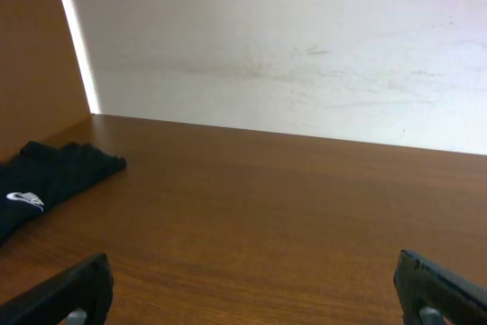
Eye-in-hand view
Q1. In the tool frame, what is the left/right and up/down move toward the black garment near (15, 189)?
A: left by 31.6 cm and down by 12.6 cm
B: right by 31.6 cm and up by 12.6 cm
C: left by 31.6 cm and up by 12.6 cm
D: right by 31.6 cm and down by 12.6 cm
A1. A

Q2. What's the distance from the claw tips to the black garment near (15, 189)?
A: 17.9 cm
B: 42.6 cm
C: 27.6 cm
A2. B

